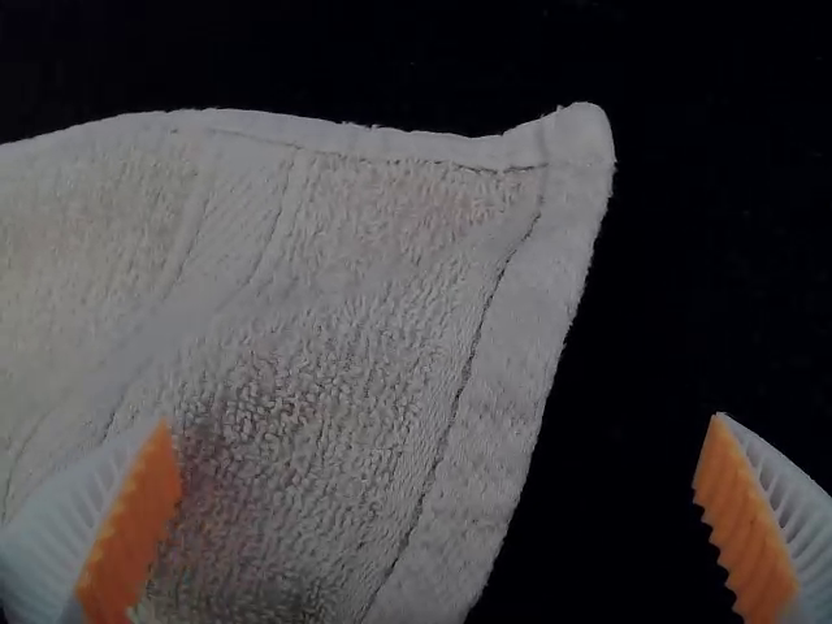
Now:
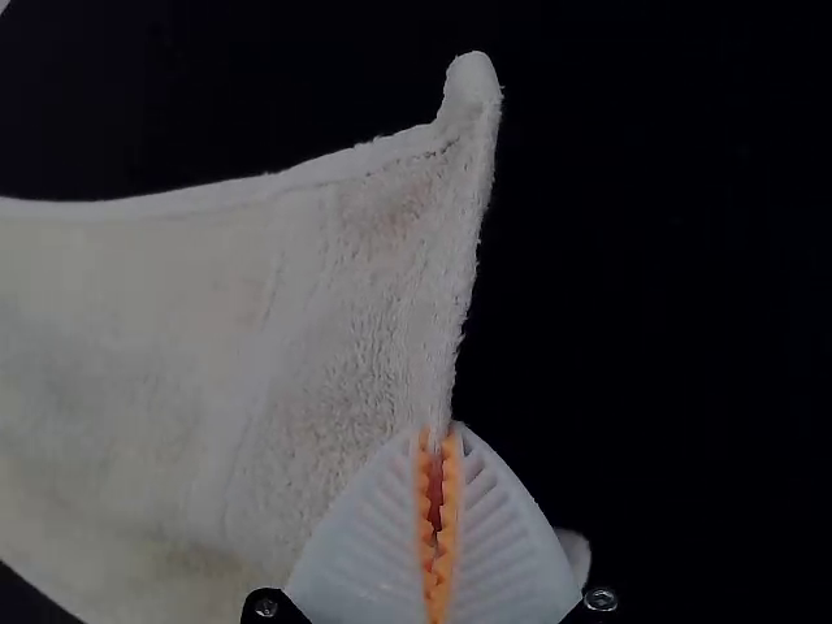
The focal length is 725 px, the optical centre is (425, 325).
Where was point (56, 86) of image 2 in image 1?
out of view
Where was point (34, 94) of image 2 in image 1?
out of view
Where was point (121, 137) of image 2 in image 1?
out of view
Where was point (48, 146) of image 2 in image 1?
out of view
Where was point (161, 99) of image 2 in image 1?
out of view
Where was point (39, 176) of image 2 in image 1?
out of view
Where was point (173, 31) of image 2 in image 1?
out of view
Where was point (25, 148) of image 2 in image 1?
out of view
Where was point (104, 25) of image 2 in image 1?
out of view
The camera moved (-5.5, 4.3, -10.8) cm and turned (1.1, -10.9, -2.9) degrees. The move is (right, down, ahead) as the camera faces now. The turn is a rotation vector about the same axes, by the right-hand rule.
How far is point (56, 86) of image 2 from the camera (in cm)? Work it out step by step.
Match in image 1: out of view, so can't triangulate
Estimated depth ≈ 44.6 cm
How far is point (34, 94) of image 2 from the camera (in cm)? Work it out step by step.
Match in image 1: out of view, so can't triangulate
Estimated depth ≈ 46.0 cm
